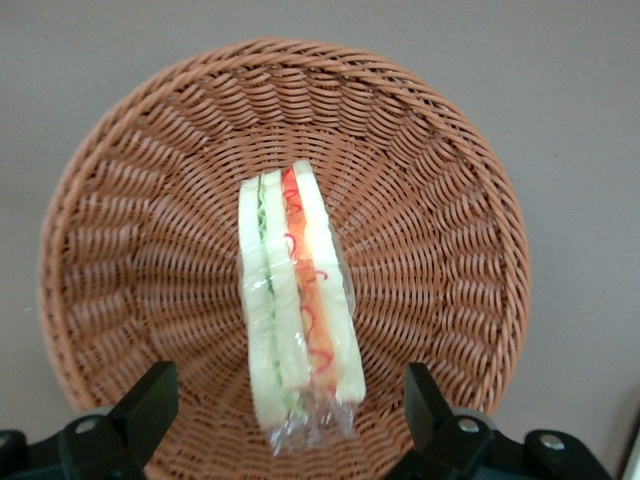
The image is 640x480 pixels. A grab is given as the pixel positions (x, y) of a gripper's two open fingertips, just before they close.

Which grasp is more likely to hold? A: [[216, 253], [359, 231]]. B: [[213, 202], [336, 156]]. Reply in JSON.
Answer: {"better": "A", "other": "off_balance"}

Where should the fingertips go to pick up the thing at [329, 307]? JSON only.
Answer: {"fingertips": [[223, 306], [367, 276]]}

